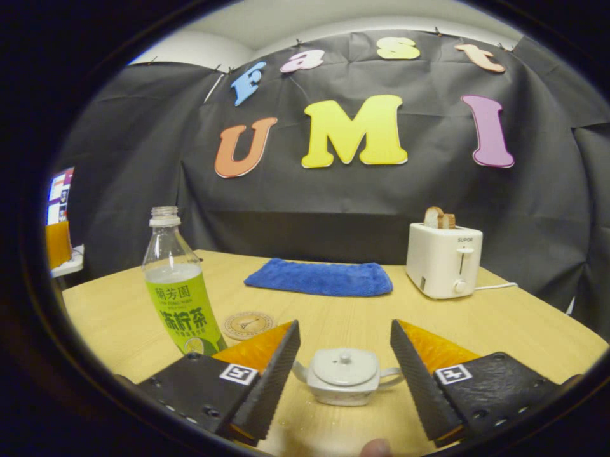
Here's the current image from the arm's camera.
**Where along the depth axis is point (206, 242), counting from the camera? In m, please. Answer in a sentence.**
Looking through the camera, point (206, 242) is about 0.914 metres away.

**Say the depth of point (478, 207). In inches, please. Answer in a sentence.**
The depth of point (478, 207) is 17.6 inches.

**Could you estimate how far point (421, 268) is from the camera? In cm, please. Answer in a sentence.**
The depth of point (421, 268) is 39.2 centimetres.

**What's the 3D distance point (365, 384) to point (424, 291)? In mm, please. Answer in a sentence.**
The distance from point (365, 384) to point (424, 291) is 335 millimetres.

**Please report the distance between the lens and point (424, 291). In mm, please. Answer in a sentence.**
In this image, the depth of point (424, 291) is roughly 357 millimetres.

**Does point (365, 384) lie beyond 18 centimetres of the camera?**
nope

